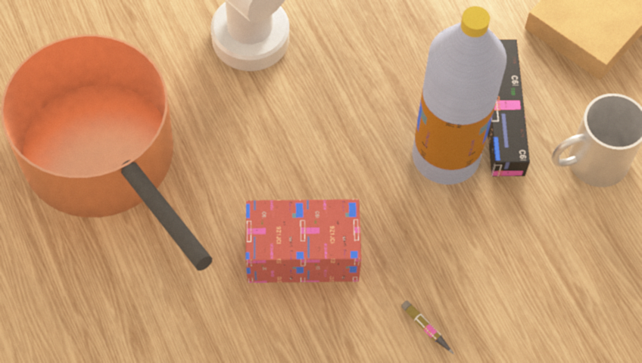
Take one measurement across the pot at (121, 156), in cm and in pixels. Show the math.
Actual span ≈ 18.1 cm
Opposite edges: (28, 182), (172, 143)
Span in the image = √((172 - 28)² + (182 - 143)²) = 149 px
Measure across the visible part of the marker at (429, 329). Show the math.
Actual span ≈ 8.4 cm
Opposite edges: (403, 302), (452, 353)
Span in the image = √((452 - 403)² + (353 - 302)²) = 71 px
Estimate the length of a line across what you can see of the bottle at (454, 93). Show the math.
Actual span ≈ 8.5 cm
Opposite edges: (422, 87), (495, 102)
Span in the image = √((495 - 422)² + (102 - 87)²) = 75 px
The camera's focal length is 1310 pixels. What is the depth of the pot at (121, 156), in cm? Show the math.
Distance from the camera = focal length × actual span / span in the image = 1310 × 18.1 / 149 = 159.1 cm
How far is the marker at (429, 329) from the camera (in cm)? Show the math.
Distance from the camera = focal length × actual span / span in the image = 1310 × 8.4 / 71 = 155.0 cm
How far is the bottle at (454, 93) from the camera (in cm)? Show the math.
Distance from the camera = focal length × actual span / span in the image = 1310 × 8.5 / 75 = 148.5 cm
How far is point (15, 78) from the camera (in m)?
1.60
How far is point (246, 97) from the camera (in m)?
1.72
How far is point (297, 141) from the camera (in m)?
1.69
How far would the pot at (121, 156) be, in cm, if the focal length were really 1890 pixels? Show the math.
Distance from the camera = focal length × actual span / span in the image = 1890 × 18.1 / 149 = 229.6 cm
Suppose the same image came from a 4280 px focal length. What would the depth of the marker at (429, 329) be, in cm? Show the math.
Distance from the camera = focal length × actual span / span in the image = 4280 × 8.4 / 71 = 506.4 cm
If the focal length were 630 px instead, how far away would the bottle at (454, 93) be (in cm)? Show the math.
Distance from the camera = focal length × actual span / span in the image = 630 × 8.5 / 75 = 71.4 cm
